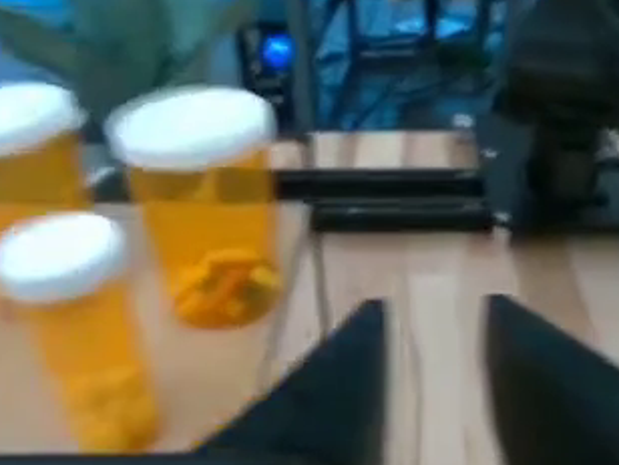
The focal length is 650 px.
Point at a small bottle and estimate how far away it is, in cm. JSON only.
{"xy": [57, 258], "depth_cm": 14.2}
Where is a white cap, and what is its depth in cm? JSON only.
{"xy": [191, 127], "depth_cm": 18.6}
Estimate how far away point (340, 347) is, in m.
0.084
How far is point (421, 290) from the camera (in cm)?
46.0
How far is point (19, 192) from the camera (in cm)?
19.5
